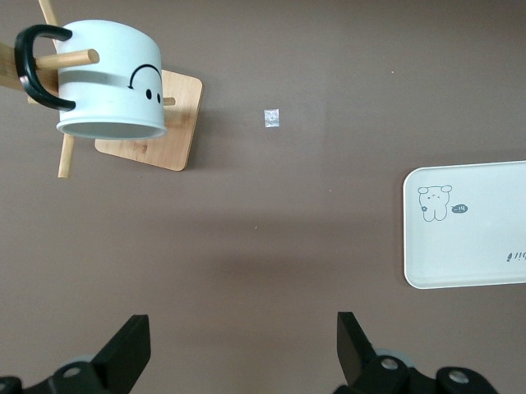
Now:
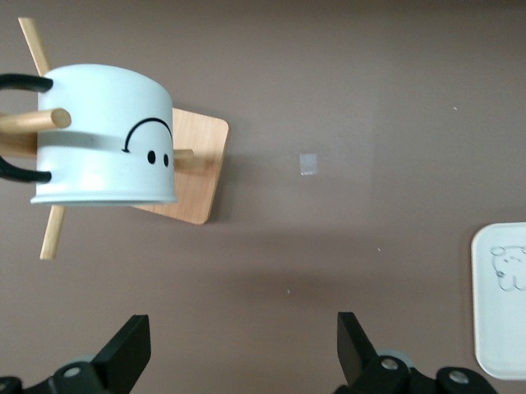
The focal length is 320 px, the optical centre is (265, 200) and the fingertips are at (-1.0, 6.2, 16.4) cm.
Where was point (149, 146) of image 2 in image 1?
[147, 85]
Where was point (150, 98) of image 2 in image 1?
[147, 49]
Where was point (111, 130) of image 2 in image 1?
[119, 71]
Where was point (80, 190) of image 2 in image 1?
[97, 114]
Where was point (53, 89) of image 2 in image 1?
[72, 38]
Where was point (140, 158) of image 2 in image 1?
[141, 93]
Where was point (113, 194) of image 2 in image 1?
[123, 118]
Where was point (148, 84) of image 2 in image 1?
[145, 38]
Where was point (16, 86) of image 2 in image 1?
[46, 34]
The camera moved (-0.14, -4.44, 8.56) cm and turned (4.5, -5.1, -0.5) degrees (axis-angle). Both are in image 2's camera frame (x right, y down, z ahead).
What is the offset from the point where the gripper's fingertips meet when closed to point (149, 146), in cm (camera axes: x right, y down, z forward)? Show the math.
Same point in image 1: (147, 85)
Lens distortion: small
Corrected for the turn = (147, 85) rotated by (-4.5, 5.1, 0.5) degrees = (182, 115)
Parallax in x = 182 - 149 = 33 px
Pixels from centre = 182 - 265 = -83 px
Depth = (focal length · move right - pixels from centre · move ahead) / parallax = (320 · (-0.14) - (-83) · 8.56) / 33 = (-44.8 - (-710.48)) / 33 = 665.68 / 33 = 20.2 cm
Right of the camera = (x - centre x) · depth / focal length = (149 - 265) · 20.2 / 320 = -7.3 cm
Down from the camera = (y - centre y) · depth / focal length = (146 - 200) · 20.2 / 320 = -3.4 cm
From the fingertips = (right, down, depth) - fingertips = (-7.3, -3.4, 20.2) - (-1.0, 6.2, 16.4) = (-6.3, -9.6, 3.8) cm
Would closing now pinch that exact spot? no
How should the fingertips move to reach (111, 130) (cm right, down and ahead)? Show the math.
Same point in image 1: (119, 71)
Lens distortion: small
Corrected for the turn = (119, 71) rotated by (-4.5, 5.1, 0.5) degrees = (157, 102)
Parallax in x = 157 - 111 = 46 px
Pixels from centre = 157 - 265 = -108 px
Depth = (focal length · move right - pixels from centre · move ahead) / parallax = (320 · (-0.14) - (-108) · 8.56) / 46 = (-44.8 - (-924.48)) / 46 = 879.68 / 46 = 19.1 cm
Right of the camera ≈ -9.3 cm
Down from the camera ≈ -4.3 cm
From the fingertips = (right, down, depth) - fingertips = (-9.3, -4.3, 19.1) - (-1.0, 6.2, 16.4) = (-8.3, -10.5, 2.7) cm
Would closing now pinch that exact spot? no
